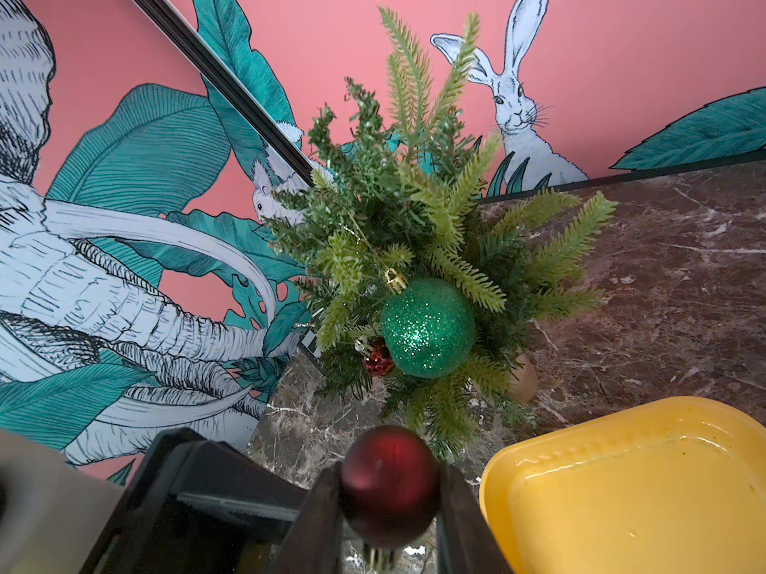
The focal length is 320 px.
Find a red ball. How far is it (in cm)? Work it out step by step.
Pixel: (389, 476)
Opposite edges: (340, 487), (440, 487)
Size in the image = 440 − 340 = 100 px
True size ≈ 2.5 cm
Depth = focal length × true size ÷ size in the image = 320 × 2.5 ÷ 100 = 8.0 cm
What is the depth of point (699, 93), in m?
0.395
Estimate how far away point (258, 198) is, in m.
0.772
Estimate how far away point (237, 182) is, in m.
0.733
